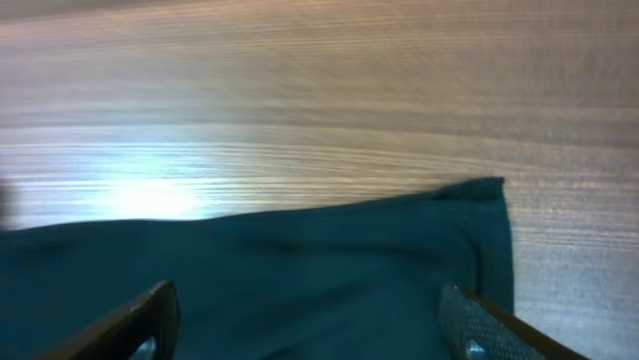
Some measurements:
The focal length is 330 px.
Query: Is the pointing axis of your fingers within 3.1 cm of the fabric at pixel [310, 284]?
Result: Nope.
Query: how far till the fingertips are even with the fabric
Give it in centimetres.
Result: 8.6 cm.
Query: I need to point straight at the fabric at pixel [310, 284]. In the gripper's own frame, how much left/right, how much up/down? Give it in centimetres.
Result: Left: 0.5 cm / down: 7.4 cm.
